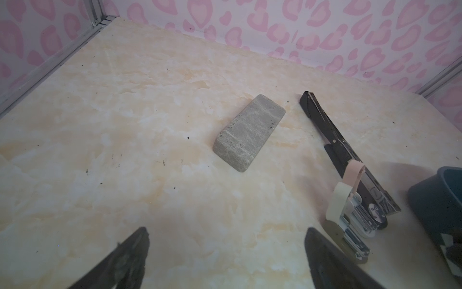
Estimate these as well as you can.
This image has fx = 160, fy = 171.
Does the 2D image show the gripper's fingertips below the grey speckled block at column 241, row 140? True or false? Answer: True.
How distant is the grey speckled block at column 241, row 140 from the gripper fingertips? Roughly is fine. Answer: 17 cm away.
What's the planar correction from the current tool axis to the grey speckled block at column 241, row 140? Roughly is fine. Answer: Shift 3 cm to the right and 2 cm down.
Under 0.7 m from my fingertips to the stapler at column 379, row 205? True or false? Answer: True
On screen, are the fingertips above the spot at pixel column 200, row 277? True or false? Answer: True.
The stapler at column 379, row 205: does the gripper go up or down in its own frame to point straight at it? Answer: For pointing at the stapler at column 379, row 205, the required vertical shift in the tool frame is down.
